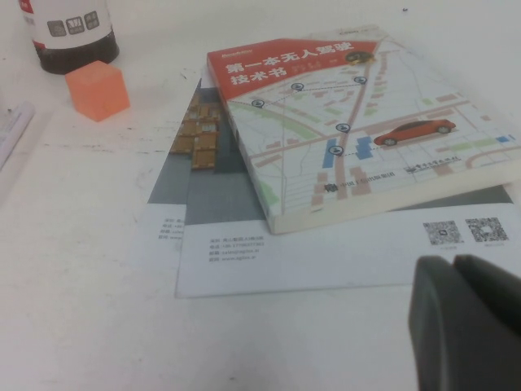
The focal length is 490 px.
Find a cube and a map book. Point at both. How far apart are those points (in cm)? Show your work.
Cube: at (96, 85), depth ≈ 41.7 cm
Map book: at (352, 130), depth ≈ 36.0 cm
Difference in the image plane ≈ 20.9 cm
Depth difference = 41.7 − 36.0 = 5.7 cm
Total distance = √(difference in the image plane² + depth difference²) = √(20.9² + 5.7²) = 21.7 cm
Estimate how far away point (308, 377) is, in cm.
23.8
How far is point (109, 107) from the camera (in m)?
0.434
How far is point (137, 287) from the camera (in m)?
0.288
